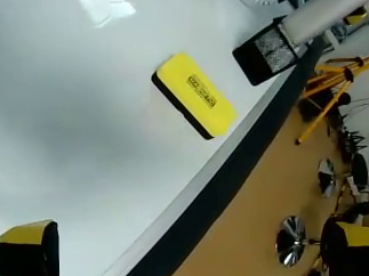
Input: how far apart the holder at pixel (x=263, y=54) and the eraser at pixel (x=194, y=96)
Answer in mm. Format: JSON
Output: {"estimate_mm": 155}
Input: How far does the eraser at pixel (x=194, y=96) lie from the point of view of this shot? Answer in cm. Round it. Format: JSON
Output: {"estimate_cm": 28}
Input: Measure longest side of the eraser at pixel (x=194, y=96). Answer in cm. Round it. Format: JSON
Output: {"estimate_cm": 11}
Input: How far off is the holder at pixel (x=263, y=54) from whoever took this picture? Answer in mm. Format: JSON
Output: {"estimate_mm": 359}
